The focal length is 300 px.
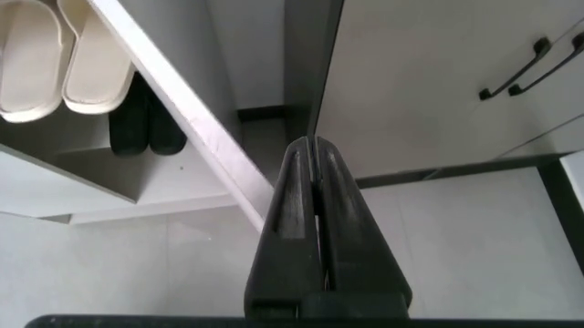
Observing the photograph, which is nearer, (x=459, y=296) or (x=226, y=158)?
(x=226, y=158)

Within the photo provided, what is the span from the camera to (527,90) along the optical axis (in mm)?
482

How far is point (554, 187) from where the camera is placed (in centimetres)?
104.3

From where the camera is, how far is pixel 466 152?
0.78m

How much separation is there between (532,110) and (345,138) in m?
0.37

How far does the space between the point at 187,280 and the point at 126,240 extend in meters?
0.24

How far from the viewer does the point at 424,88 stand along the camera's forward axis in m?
0.43

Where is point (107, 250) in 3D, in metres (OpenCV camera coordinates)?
(-0.593, 0.285, 0.966)

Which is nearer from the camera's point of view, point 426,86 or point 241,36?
point 426,86

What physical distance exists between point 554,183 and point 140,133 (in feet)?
4.35

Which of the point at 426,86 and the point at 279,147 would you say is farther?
the point at 279,147

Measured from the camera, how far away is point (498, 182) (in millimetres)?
1070

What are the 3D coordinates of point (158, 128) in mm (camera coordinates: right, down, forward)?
(-279, -72, 633)

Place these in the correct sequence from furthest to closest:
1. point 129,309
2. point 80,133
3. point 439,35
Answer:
point 129,309 → point 80,133 → point 439,35

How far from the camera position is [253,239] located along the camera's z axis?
39.06 inches

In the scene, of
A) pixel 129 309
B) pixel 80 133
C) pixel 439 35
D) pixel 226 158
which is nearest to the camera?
pixel 226 158

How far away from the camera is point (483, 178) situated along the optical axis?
1.07 meters

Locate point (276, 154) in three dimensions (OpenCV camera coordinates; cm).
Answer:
(-4.5, -3.0, 106.6)

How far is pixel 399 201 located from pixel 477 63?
712mm

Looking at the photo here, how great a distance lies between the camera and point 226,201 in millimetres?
984

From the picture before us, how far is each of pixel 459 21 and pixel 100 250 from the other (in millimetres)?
1116

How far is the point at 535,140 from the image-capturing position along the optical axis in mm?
754

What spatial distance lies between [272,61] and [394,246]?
70.8 cm
